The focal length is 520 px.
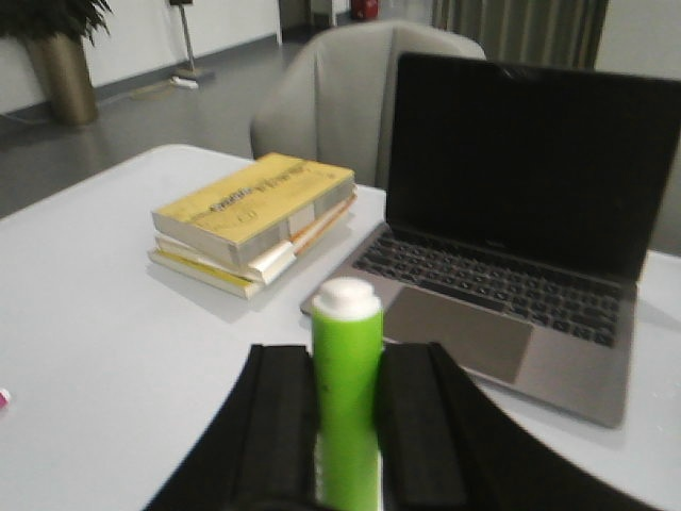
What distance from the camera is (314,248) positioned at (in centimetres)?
66.6

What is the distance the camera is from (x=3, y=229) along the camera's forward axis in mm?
779

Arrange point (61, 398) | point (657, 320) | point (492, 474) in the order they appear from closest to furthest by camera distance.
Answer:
point (492, 474), point (61, 398), point (657, 320)

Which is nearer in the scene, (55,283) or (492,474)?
(492,474)

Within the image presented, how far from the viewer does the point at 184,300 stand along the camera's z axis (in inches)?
23.40

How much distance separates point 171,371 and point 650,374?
1.409 ft

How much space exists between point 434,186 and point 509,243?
0.111 meters

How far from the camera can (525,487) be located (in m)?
0.069

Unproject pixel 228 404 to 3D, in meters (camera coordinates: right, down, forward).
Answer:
(-0.020, 0.027, 0.090)

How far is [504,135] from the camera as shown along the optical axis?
22.57 inches

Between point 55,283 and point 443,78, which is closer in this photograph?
point 443,78

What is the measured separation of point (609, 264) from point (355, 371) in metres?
0.548

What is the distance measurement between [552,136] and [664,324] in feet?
0.703

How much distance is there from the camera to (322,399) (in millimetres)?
106

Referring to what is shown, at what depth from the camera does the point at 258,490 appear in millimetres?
73

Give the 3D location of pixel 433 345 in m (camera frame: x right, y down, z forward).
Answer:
(0.019, 0.021, 0.109)

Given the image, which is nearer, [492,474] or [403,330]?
[492,474]

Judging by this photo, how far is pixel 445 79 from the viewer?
0.574m

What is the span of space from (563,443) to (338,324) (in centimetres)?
37.3

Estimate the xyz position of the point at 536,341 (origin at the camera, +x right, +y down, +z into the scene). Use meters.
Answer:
(0.179, 0.090, 0.488)

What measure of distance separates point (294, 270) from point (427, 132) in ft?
0.747

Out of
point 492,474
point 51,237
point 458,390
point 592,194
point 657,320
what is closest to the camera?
point 492,474

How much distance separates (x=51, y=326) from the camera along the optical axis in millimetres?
569
